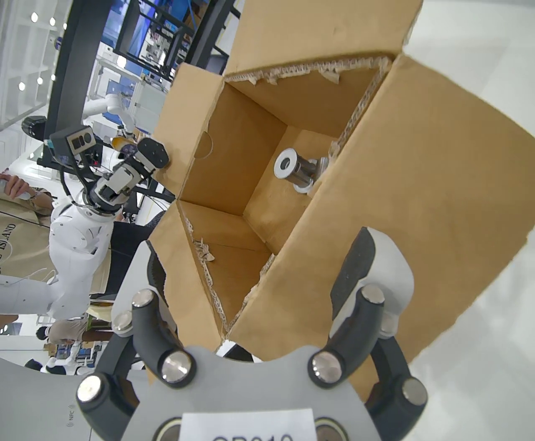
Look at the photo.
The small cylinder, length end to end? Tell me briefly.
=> It's about 6 cm long.
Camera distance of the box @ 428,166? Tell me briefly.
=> About 11 cm from the camera.
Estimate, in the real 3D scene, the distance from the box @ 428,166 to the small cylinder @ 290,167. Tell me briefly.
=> About 19 cm, straight-line.
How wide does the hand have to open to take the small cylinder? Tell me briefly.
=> 4 cm, roughly.
